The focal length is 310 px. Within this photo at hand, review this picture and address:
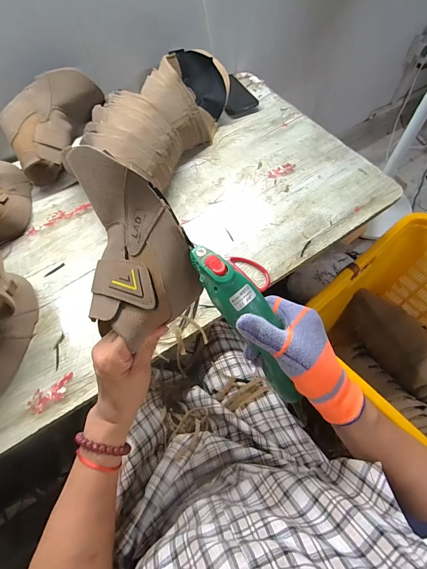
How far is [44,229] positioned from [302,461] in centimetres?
64.3

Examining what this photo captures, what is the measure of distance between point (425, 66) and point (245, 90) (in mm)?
1110

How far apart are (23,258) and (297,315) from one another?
55.4 centimetres

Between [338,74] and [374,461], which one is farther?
[338,74]

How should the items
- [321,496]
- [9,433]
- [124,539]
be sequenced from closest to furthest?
1. [321,496]
2. [124,539]
3. [9,433]

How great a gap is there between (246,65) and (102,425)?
4.028 ft

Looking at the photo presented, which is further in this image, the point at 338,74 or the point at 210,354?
the point at 338,74

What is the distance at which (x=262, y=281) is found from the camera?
1.902 ft

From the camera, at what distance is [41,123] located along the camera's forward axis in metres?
0.638

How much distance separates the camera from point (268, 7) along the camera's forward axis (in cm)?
99.2

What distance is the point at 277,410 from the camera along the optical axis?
52.4 centimetres

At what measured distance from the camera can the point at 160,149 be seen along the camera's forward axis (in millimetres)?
630

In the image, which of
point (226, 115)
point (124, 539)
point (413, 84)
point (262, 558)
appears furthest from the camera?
point (413, 84)

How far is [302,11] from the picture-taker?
997 millimetres

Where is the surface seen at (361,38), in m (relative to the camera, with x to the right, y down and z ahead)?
(0.730, -1.215, 1.505)

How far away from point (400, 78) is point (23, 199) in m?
1.740

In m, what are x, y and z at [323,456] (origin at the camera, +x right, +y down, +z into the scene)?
(0.175, 0.274, 0.505)

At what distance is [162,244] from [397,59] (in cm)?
178.4

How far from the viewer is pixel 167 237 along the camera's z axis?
1.040ft

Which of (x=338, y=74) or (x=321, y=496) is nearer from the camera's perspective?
(x=321, y=496)

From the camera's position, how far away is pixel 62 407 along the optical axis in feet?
1.578

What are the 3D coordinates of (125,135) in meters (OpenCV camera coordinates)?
(-0.166, -0.282, 0.588)

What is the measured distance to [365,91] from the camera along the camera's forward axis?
1.611 metres
